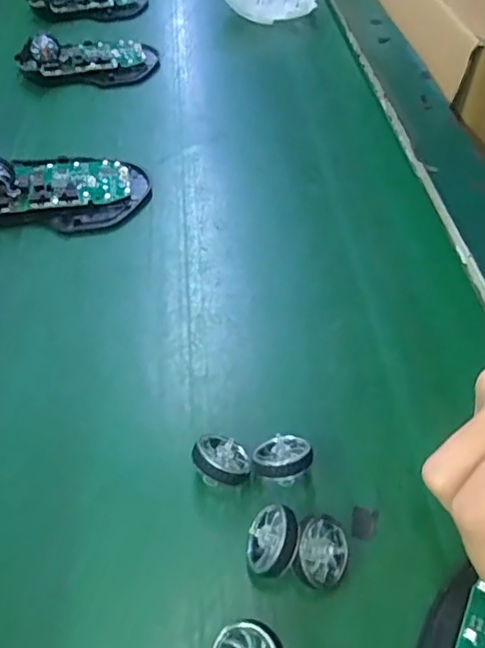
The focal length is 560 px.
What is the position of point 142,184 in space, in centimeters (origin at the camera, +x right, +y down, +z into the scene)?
(-6.9, -9.6, 38.0)

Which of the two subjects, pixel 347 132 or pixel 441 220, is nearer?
pixel 441 220

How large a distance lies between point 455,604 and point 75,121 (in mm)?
414

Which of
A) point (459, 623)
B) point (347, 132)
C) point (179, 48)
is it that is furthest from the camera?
point (179, 48)

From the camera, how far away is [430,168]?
40.6 cm

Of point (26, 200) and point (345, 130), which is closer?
point (26, 200)

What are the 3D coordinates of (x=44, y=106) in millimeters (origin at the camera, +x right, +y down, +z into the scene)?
(-165, -182, 461)

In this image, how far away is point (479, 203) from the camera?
0.382m

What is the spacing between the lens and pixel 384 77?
49.8 cm

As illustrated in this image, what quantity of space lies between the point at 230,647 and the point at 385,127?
39.4cm

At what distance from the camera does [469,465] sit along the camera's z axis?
20.6cm

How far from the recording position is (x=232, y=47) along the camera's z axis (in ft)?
1.742

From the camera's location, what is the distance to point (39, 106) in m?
0.463

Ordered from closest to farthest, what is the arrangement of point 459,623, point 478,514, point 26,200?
point 478,514
point 459,623
point 26,200

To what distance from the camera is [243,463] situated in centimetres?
24.5

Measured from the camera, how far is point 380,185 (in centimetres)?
40.7

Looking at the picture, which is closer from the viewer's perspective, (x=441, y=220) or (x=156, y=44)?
(x=441, y=220)

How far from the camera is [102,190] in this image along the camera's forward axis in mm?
369

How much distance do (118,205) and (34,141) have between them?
0.435ft

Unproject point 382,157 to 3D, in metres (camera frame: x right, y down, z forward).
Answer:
(0.110, -0.131, 0.427)

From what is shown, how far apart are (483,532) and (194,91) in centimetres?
40.7

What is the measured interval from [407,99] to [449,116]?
0.126 feet

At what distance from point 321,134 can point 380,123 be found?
0.170 feet
